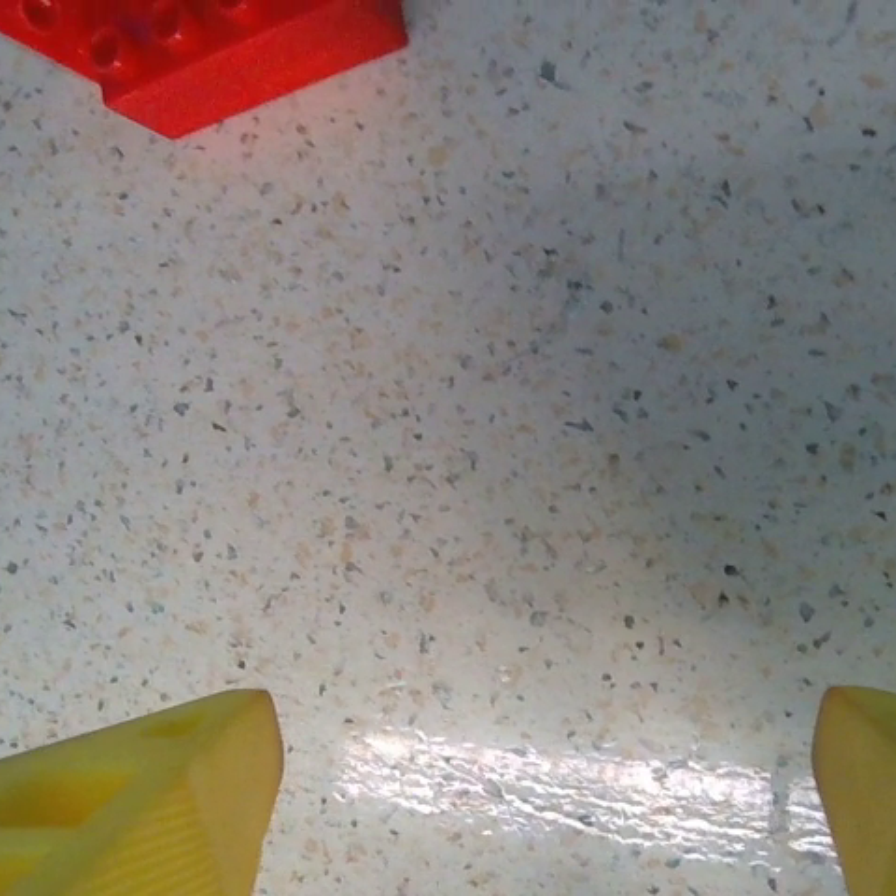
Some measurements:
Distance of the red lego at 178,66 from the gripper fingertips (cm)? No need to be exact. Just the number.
14

